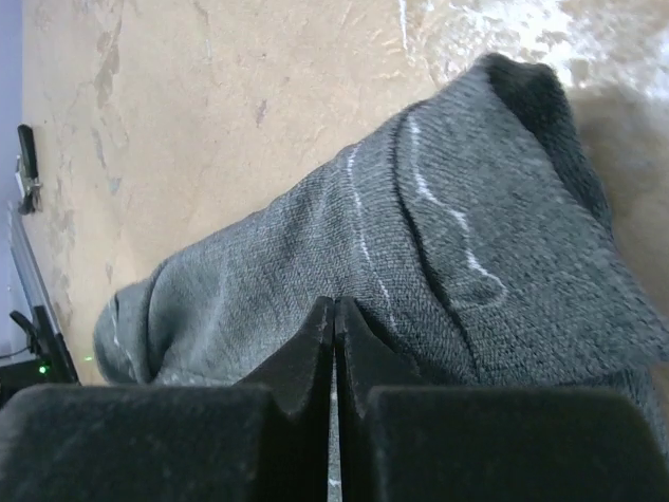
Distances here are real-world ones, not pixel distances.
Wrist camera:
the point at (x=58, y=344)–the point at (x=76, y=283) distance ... 12.2 centimetres
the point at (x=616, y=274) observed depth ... 8.3 centimetres
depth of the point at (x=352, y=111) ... 14.7 centimetres
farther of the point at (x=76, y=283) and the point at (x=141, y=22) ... The point at (x=76, y=283)
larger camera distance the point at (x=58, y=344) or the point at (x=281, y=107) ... The point at (x=58, y=344)
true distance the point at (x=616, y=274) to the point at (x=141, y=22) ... 27.8 centimetres
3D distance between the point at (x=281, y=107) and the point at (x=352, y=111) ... 3.9 centimetres
